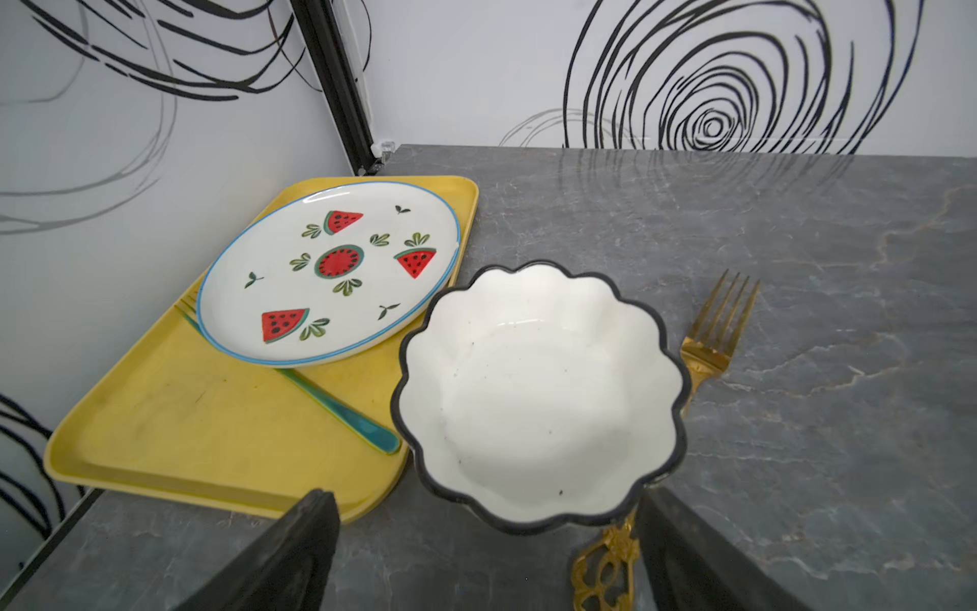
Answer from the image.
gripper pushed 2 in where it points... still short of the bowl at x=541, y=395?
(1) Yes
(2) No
1
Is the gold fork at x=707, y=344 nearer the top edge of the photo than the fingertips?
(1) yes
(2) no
1
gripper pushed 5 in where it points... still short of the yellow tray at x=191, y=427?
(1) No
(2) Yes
1
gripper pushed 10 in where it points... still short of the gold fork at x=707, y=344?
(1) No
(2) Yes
1
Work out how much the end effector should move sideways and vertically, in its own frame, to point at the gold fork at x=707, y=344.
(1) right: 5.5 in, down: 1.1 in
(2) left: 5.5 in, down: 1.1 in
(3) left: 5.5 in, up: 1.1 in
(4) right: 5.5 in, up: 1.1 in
1
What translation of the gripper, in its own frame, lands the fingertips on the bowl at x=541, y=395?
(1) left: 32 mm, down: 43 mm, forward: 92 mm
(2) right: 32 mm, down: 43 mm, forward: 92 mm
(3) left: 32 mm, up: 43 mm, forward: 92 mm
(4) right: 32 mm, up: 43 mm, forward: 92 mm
2
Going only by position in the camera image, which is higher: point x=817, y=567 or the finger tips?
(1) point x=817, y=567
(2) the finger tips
2
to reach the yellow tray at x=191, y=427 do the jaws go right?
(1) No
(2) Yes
1
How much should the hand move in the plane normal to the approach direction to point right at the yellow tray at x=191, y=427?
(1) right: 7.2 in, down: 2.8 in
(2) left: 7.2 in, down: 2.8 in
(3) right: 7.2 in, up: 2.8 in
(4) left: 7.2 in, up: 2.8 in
2
